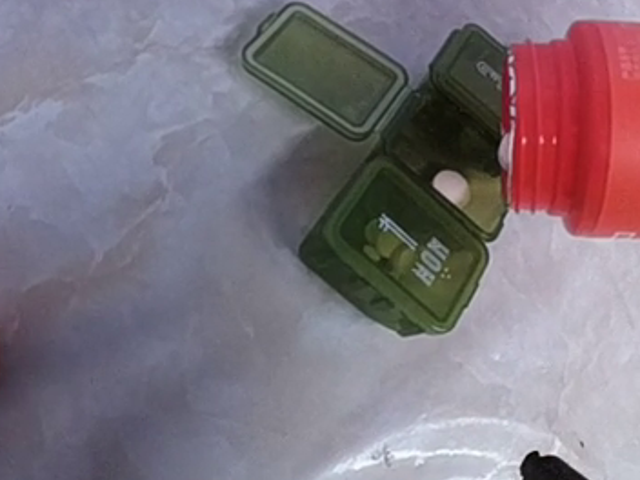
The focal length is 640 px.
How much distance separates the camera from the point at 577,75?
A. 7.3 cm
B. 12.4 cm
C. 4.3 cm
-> B.
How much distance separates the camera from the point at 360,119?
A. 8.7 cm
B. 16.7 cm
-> B.
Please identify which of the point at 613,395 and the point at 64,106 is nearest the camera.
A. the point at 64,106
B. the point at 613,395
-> A.
